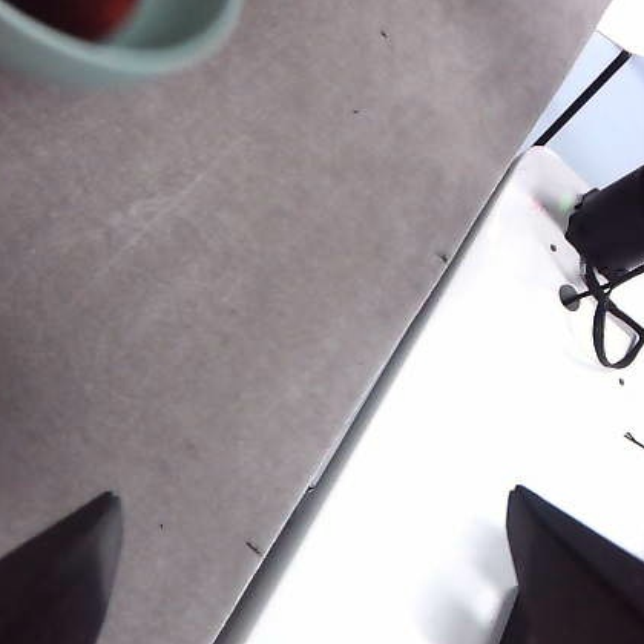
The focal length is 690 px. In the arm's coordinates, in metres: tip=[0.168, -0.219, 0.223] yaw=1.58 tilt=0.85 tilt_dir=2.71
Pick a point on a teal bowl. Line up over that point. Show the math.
Teal bowl: at (6, 40)
Going straight down, the gripper lands at: (110, 581)
Error right in the picture ≈ -0.072 m
Error up in the picture ≈ 0.163 m
Picture right, in the arm's axes = (cos(yaw), sin(yaw)) = (cos(1.58), sin(1.58)) = (-0.009, 1.000)
Picture up, in the arm's axes = (-sin(yaw), cos(yaw)) = (-1.000, -0.009)
Move = error right × picture right + error up × picture up = -0.072 × (-0.009, 1.000) + 0.163 × (-1.000, -0.009) = (-0.162, -0.073) m
Goal = tip + move = (0.168, -0.219) + (-0.162, -0.073) = (0.006, -0.292) m
Distance to move = √((-0.162)² + (-0.073)²) = 0.178 m
Lined up already (within 0.02 m)? 0.178 ≥ 0.02, so no
